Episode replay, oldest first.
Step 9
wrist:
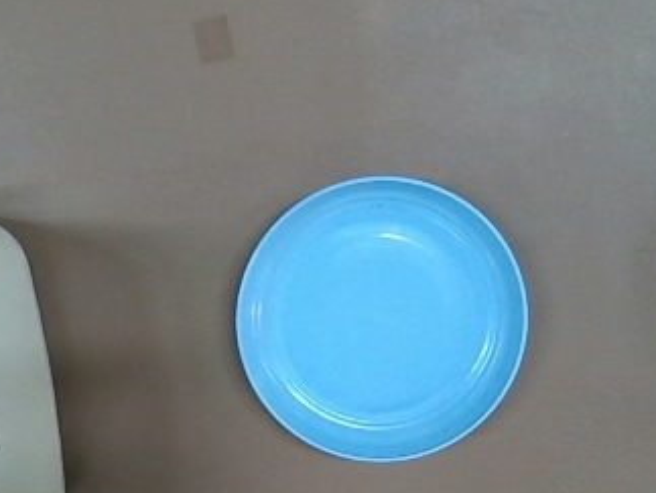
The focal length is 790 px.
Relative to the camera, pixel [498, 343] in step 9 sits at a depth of 56 cm.
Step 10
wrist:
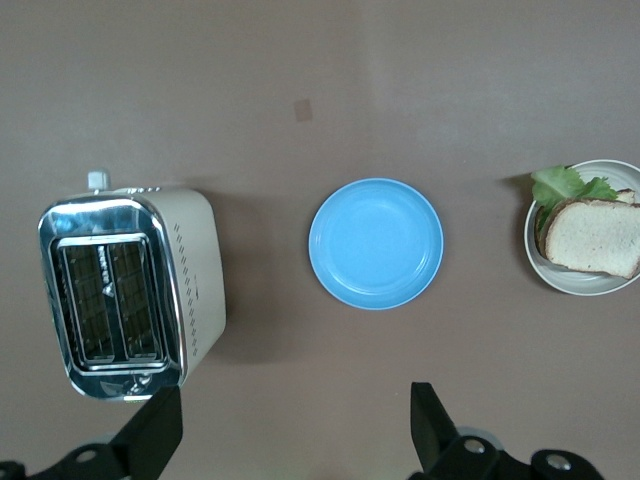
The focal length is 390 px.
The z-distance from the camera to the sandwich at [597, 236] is 53 cm.
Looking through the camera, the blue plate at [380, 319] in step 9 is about 56 cm away.
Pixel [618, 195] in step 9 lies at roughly 57 cm from the camera.
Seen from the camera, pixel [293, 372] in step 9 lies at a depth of 56 cm.
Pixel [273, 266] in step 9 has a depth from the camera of 55 cm.
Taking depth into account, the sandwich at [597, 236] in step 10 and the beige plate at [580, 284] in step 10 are 9 cm apart.
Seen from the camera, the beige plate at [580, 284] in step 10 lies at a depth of 58 cm.
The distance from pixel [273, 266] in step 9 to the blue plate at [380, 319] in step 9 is 8 cm.
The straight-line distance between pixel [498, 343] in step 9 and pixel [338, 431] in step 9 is 13 cm.
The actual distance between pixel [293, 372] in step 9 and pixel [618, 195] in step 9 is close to 26 cm.
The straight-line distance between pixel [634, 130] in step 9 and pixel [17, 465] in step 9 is 46 cm.
